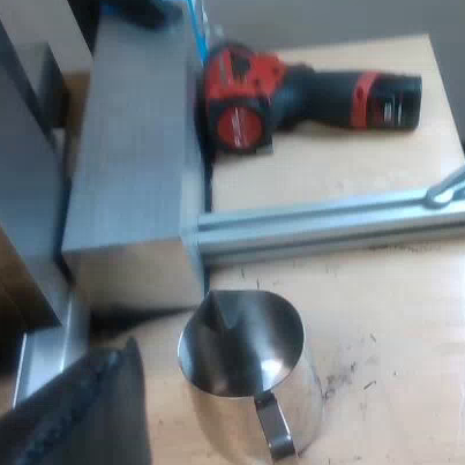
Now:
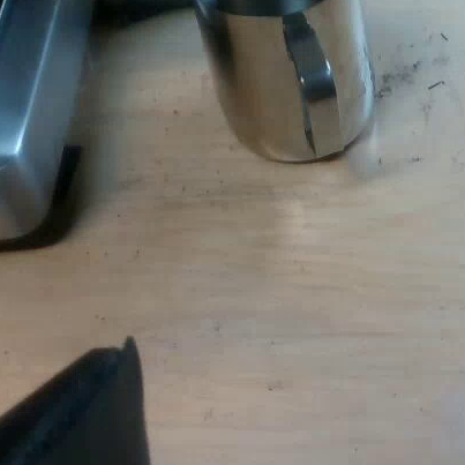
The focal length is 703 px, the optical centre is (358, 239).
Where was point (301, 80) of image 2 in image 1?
[269, 445]
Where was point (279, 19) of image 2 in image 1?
[251, 398]
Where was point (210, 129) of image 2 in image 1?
[190, 437]
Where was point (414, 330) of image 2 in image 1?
out of view
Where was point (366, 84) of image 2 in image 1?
[315, 402]
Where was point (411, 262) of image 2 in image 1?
out of view
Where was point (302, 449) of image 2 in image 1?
out of view
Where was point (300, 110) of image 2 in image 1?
[266, 444]
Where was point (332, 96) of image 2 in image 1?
[293, 454]
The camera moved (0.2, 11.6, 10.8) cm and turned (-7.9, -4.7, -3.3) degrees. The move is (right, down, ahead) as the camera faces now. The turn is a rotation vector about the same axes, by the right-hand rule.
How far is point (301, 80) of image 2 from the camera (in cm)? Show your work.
In image 1: (269, 445)
Lens distortion: small
Without the rotation = (269, 445) rotated by (7.9, 4.7, 3.3) degrees = (320, 339)
Disparity in y = 339 − 80 = 259 px
Pixels from centre = 339 − 239 = 100 px
Depth = (focal length × move down − pixels from centre × move ahead) ÷ disparity = (703 × 11.6 − 100 × 10.8) ÷ 259 = (8154.8 − 1080) ÷ 259 = 7074.8 ÷ 259 = 27.3 cm
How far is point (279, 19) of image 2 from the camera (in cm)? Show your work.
In image 1: (251, 398)
Lens distortion: small
Without the rotation = (251, 398) rotated by (7.9, 4.7, 3.3) degrees = (305, 293)
Disparity in y = 293 − 19 = 274 px
Pixels from centre = 293 − 239 = 54 px
Depth = (focal length × move down − pixels from centre × move ahead) ÷ disparity = (703 × 11.6 − 54 × 10.8) ÷ 274 = (8154.8 − 583.2) ÷ 274 = 7571.6 ÷ 274 = 27.6 cm
